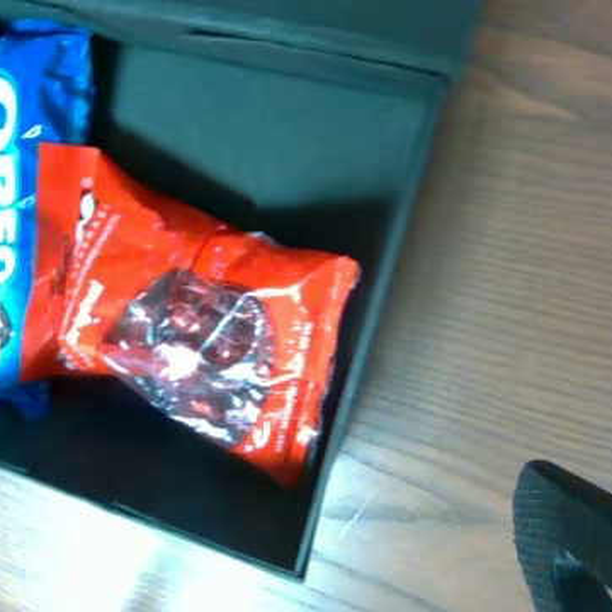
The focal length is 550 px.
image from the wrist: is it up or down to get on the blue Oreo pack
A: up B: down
A: up
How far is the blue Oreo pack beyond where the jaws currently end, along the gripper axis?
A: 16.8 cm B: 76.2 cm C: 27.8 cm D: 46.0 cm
A: 16.8 cm
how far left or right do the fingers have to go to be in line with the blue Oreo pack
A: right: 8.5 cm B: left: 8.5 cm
B: left: 8.5 cm
